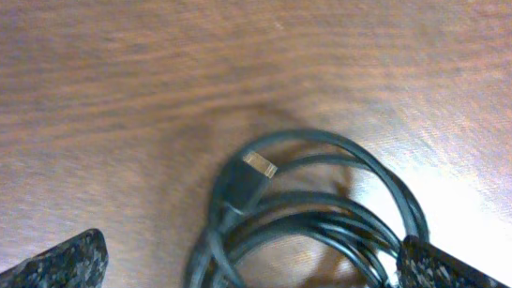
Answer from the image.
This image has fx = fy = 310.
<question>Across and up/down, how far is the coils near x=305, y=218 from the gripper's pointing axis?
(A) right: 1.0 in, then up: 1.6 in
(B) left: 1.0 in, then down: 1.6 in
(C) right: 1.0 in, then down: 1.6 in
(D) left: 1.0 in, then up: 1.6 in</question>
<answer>C</answer>
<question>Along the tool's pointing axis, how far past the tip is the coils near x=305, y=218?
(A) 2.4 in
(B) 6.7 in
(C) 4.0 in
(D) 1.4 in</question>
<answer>A</answer>
